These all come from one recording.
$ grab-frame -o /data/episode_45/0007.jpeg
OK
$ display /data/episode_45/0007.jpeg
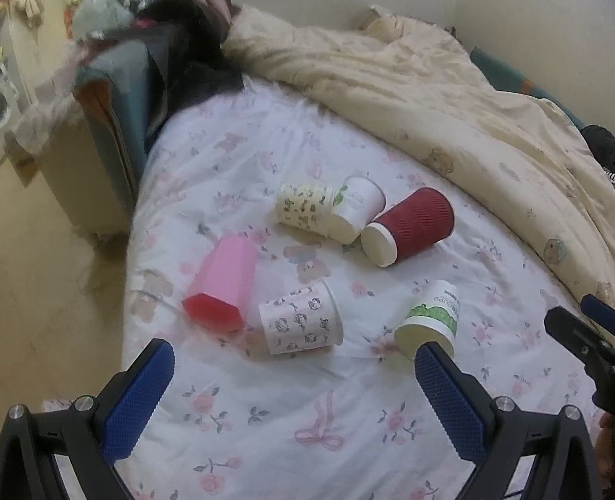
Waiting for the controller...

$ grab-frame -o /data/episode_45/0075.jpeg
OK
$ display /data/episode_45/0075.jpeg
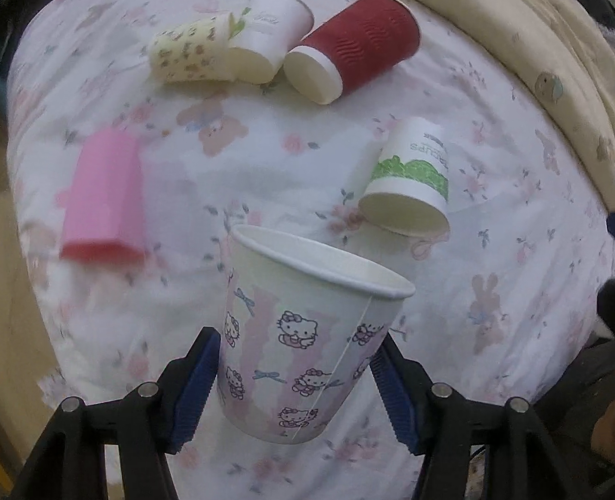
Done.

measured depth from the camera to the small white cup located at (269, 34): 7.2 inches
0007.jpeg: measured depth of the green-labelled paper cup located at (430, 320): 10.4 inches
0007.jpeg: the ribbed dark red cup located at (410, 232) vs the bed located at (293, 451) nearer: the bed
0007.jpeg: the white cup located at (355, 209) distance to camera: 14.1 inches
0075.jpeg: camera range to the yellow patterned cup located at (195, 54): 6.9 inches
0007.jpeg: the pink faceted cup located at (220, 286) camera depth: 10.3 inches
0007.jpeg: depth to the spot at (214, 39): 29.8 inches
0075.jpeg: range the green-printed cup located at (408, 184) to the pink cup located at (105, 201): 7.8 inches
